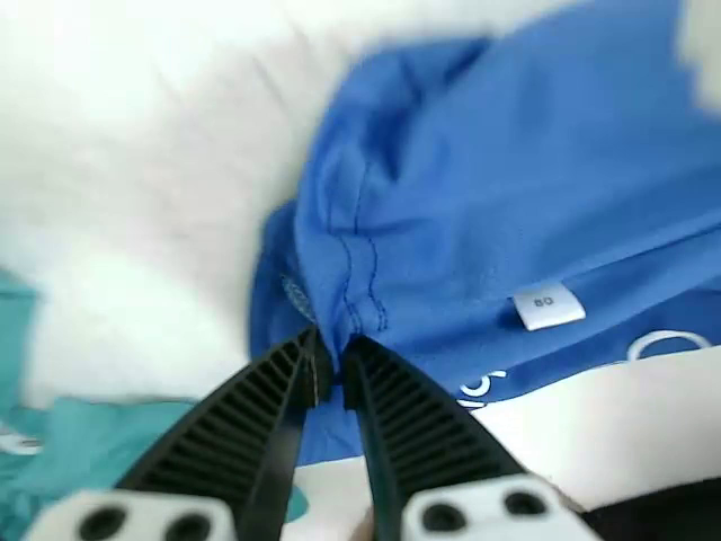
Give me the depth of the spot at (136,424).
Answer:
22.9 cm
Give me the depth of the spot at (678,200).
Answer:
18.6 cm
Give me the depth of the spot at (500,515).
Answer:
7.2 cm
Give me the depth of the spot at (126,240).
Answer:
20.5 cm
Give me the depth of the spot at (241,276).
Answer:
21.3 cm
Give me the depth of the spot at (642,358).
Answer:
23.3 cm
